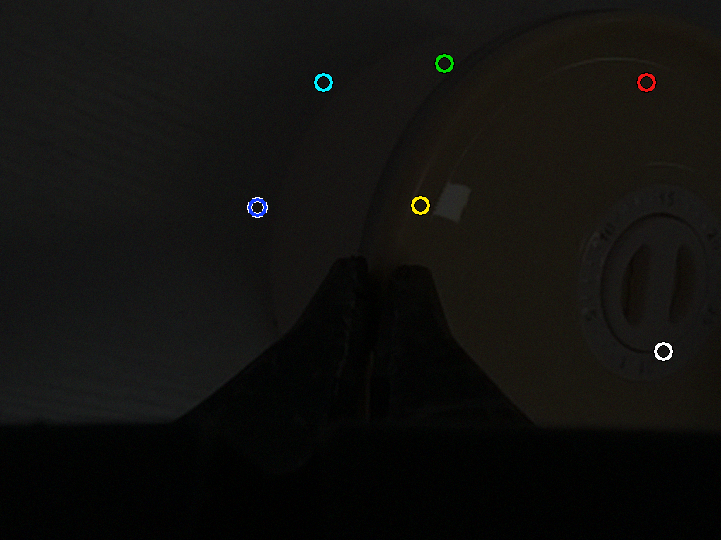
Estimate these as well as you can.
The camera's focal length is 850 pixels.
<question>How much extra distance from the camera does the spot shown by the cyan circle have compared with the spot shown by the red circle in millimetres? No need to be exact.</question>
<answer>Approx. 46mm.</answer>
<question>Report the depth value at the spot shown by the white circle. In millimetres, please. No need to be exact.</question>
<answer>Approx. 179mm.</answer>
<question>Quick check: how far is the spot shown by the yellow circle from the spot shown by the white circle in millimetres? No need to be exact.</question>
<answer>Approx. 71mm.</answer>
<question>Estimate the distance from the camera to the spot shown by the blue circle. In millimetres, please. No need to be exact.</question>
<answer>Approx. 208mm.</answer>
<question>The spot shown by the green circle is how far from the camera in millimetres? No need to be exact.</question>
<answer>Approx. 206mm.</answer>
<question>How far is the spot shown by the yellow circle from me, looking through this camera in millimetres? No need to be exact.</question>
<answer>Approx. 144mm.</answer>
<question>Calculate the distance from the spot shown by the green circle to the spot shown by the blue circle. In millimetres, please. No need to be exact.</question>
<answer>Approx. 58mm.</answer>
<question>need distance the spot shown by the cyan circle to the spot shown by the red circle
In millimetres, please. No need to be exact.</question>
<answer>Approx. 82mm.</answer>
